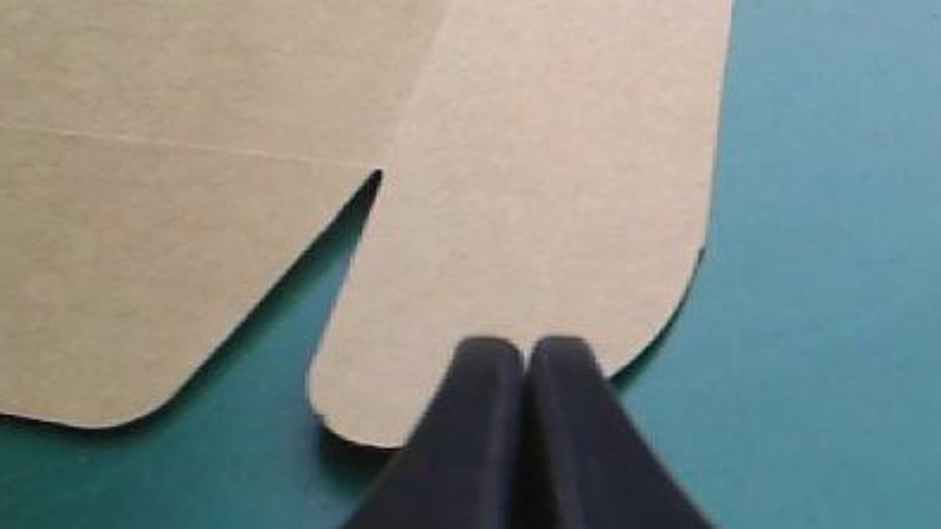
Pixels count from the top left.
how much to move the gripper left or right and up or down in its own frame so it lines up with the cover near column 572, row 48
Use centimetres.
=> Aligning the claw with the cover near column 572, row 48 in the gripper frame takes 2.1 centimetres to the right and 5.5 centimetres down.
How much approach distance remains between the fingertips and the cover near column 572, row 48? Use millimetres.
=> It's 300 millimetres.
